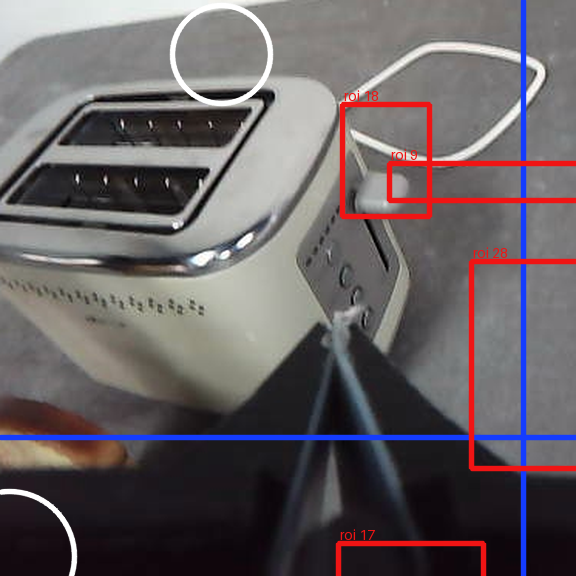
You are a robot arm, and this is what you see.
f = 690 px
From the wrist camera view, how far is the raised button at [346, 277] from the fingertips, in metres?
about 0.262 meters
